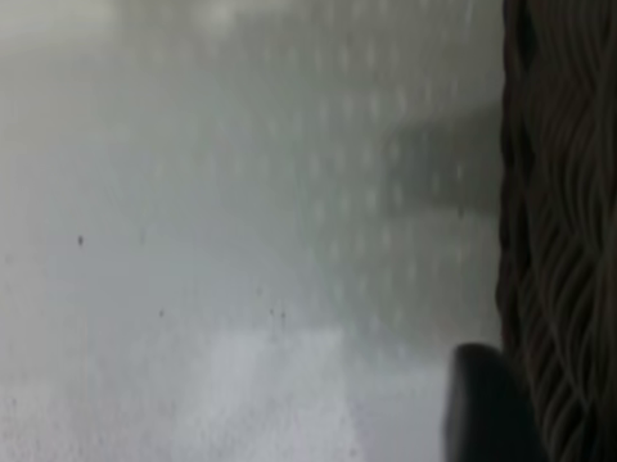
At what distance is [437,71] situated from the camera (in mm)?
183

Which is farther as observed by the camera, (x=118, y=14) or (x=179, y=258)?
(x=179, y=258)

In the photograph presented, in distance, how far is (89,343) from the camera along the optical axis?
191 millimetres

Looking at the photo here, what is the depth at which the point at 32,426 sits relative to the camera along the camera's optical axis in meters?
0.20

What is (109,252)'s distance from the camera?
0.18 meters

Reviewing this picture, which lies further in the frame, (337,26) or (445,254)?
(445,254)

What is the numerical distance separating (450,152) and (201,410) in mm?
91

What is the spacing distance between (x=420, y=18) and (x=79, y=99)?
7.8 cm

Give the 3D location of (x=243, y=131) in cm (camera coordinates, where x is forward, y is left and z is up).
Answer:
(18.0, 1.5, 2.3)

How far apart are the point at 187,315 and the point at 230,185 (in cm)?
3.5

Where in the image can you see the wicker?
(602,216)

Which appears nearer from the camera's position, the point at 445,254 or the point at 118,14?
the point at 118,14

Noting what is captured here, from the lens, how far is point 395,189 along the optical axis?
19.3cm

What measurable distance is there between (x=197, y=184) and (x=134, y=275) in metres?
0.03

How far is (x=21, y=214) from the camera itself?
0.18 m

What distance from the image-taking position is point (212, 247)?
0.618 feet

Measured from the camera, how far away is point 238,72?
17.5 cm

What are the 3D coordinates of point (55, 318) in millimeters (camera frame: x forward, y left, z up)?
(187, 60, -21)
